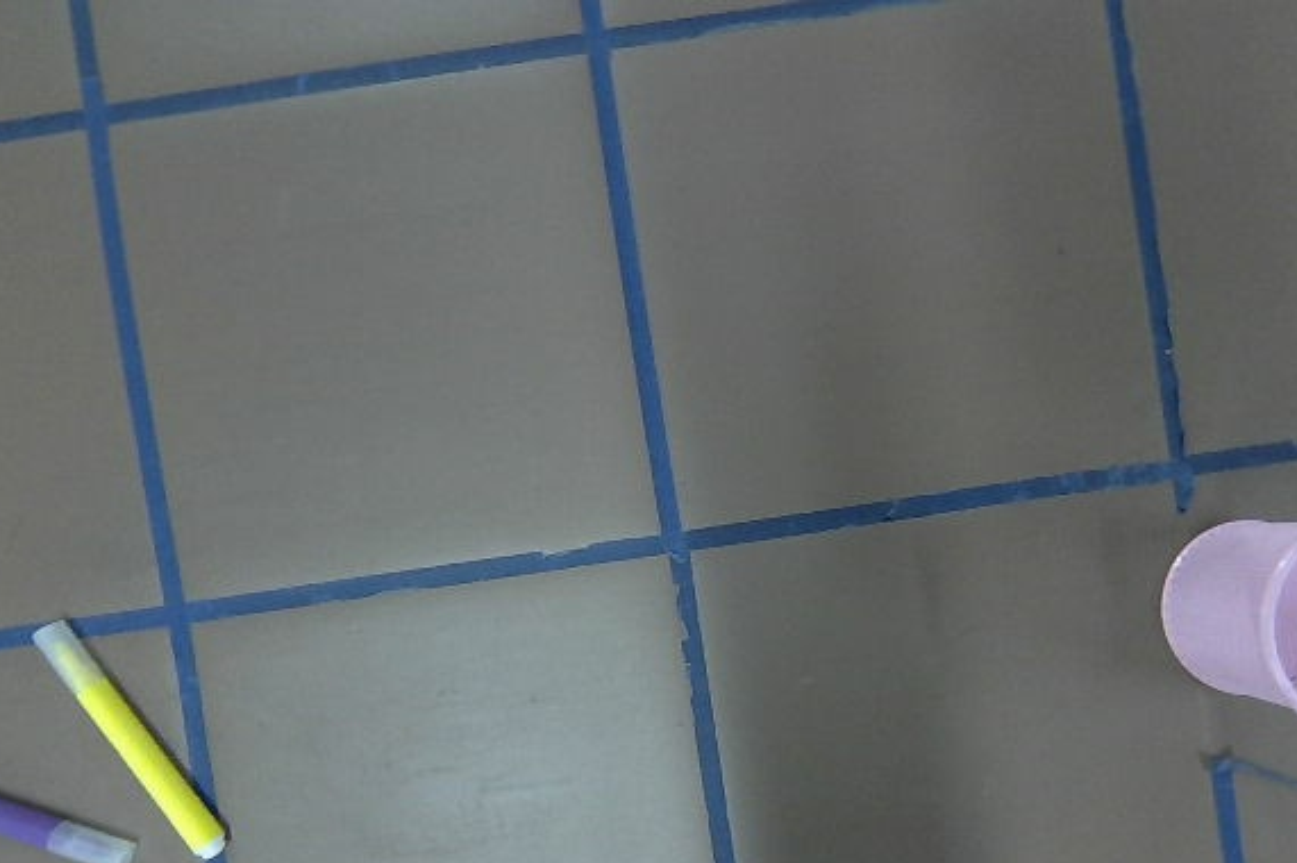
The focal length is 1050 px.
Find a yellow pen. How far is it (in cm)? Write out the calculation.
Location: (78, 668)
Edge pixels: (45, 627), (218, 852)
Apparent size = sqrt((218 - 45)^2 + (852 - 627)^2) = 284 px
Physical size: about 13.9 cm
Distance from the camera = focal length * physical size / apparent size = 1050 * 13.9 / 284 = 51.4 cm
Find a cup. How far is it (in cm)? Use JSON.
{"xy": [1293, 614], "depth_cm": 48.5}
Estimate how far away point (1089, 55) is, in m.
0.487
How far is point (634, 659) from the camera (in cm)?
50.1
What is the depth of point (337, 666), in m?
0.507
